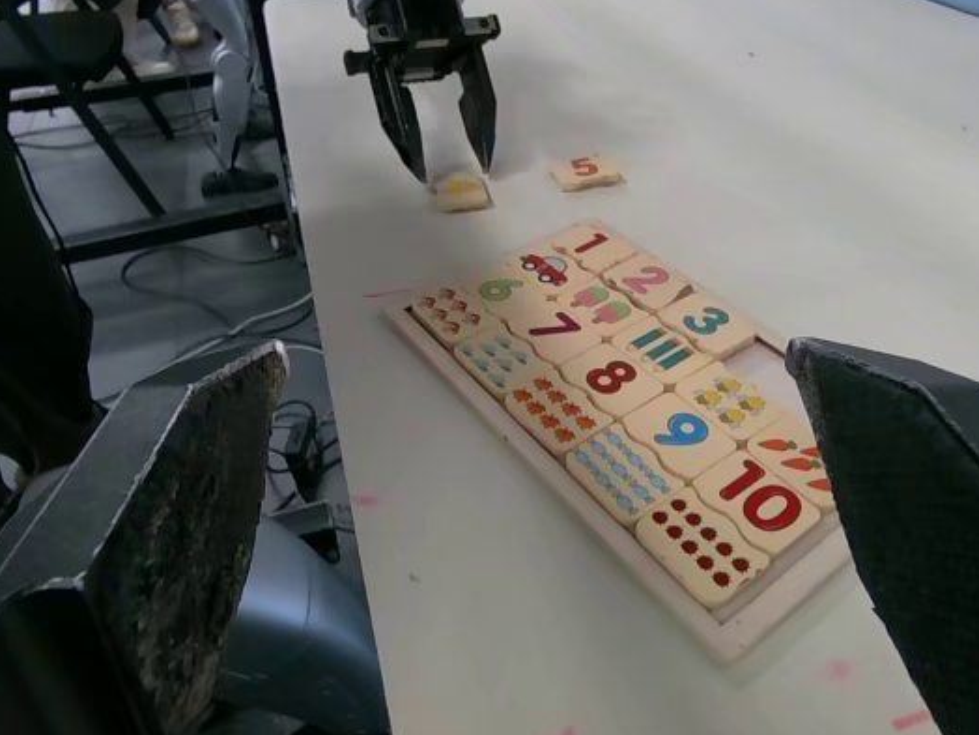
How wide is the tile at [697, 545] where the fingers would close on it?
(A) 69 mm
(B) 35 mm
(C) 137 mm
(B) 35 mm
Report the depth value at the tile at [697, 545].
(A) 236 mm
(B) 113 mm
(C) 54 mm
(A) 236 mm
